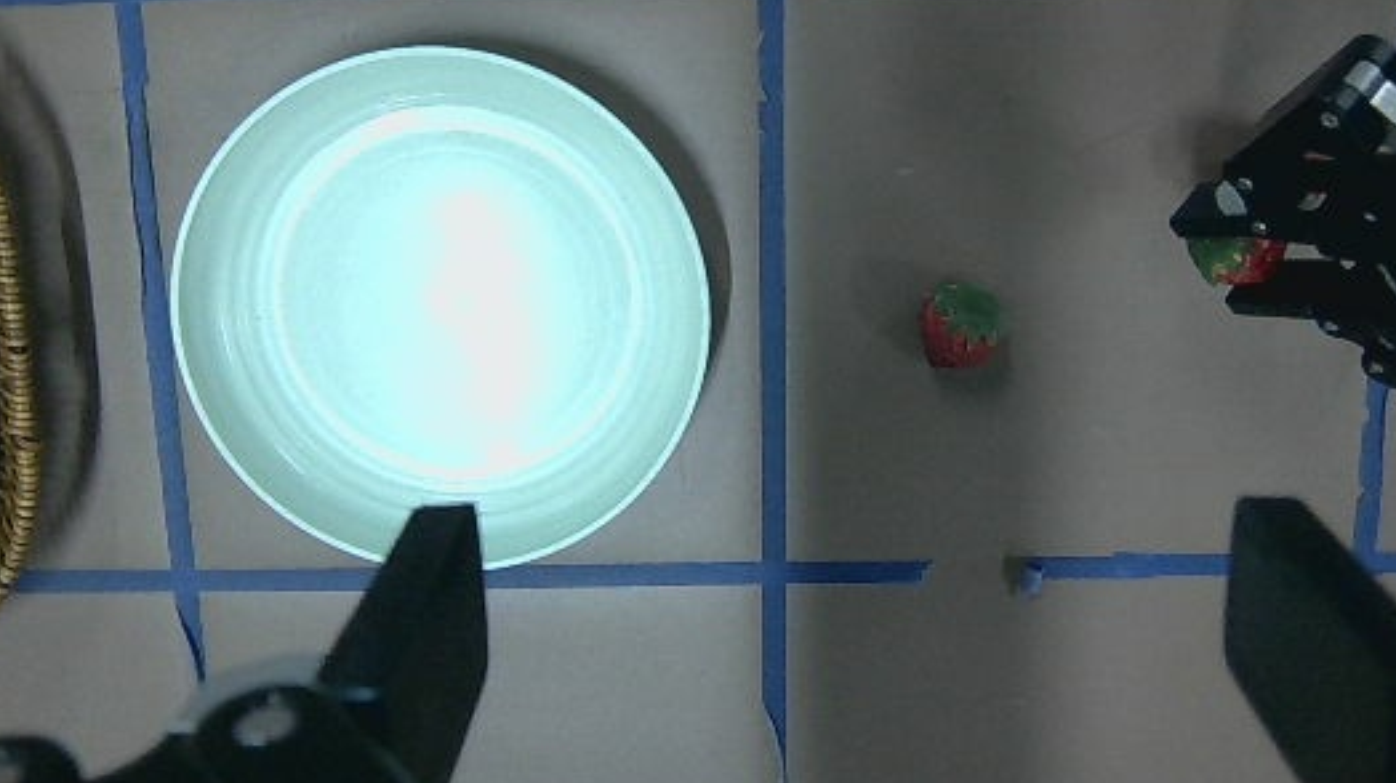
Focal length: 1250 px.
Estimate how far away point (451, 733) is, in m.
0.130
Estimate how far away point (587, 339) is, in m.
0.476
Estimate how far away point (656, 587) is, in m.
0.505
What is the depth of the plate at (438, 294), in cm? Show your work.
Real size ≈ 19.7 cm
Edges: (171, 287), (706, 322)
Size in pixels = √((706 - 171)² + (322 - 287)²) = 536 px
Distance = focal length · real size / size in pixels = 1250 · 19.7 / 536 = 45.9 cm
